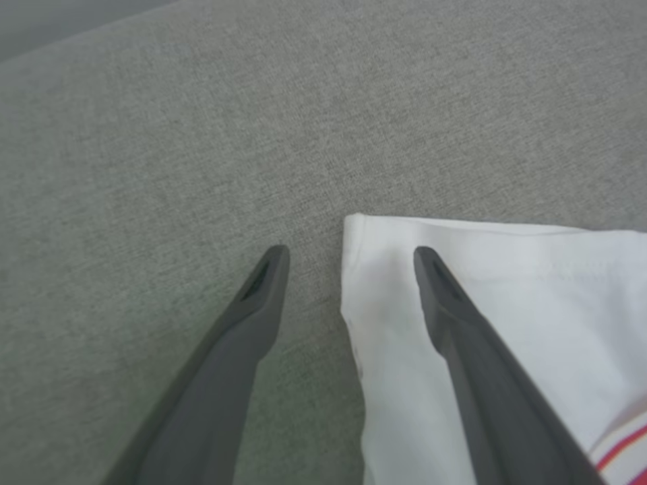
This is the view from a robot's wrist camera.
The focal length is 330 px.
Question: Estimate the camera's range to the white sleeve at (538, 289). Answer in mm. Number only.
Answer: 112

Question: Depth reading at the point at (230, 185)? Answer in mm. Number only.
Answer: 124

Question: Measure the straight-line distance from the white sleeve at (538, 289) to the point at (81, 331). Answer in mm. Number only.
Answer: 158

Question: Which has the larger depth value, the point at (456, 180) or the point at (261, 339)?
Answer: point at (456, 180)

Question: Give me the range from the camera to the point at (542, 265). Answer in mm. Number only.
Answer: 113

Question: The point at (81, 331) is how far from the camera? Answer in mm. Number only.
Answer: 116

